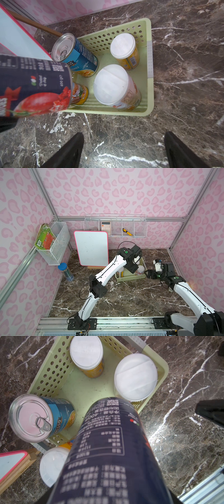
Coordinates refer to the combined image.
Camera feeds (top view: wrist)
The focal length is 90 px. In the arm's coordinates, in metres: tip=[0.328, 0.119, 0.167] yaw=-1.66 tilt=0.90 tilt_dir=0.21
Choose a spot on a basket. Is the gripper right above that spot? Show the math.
Basket: pixel (149, 94)
Spot straight below the gripper: (145, 130)
Gap right in the picture ~ 0.025 m
Gap up in the picture ~ 0.058 m
Picture right, in the arm's axes = (cos(yaw), sin(yaw)) = (cos(-1.66), sin(-1.66)) = (-0.089, -0.996)
Picture up, in the arm's axes = (-sin(yaw), cos(yaw)) = (0.996, -0.089)
Move = gap right * picture right + gap up * picture up = 0.025 * (-0.089, -0.996) + 0.058 * (0.996, -0.089) = (0.056, -0.030) m
Goal = tip + move = (0.328, 0.119) + (0.056, -0.030) = (0.384, 0.089) m
Distance to move = sqrt(0.056**2 + (-0.030)**2) = 0.064 m
Lined up (within 0.02 m)? 0.064 >= 0.02, so no
